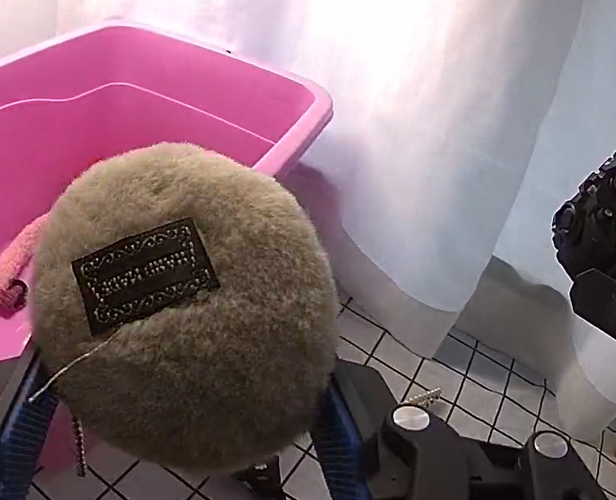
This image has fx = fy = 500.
Q1. please estimate depth for pixel (8,77)
In inches, please.
A1. 14 inches.

Q2. What's the depth of pixel (236,57) in this frame? In inches, please.
A2. Roughly 17 inches from the viewpoint.

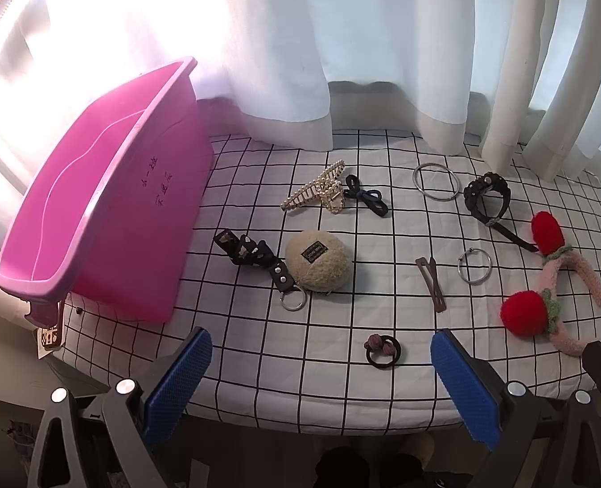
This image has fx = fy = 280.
Q3. please estimate depth for pixel (357,154)
In inches, please.
A3. 16 inches.

Q4. What's the depth of pixel (523,377) in this frame? In inches, please.
A4. Roughly 8 inches from the viewpoint.

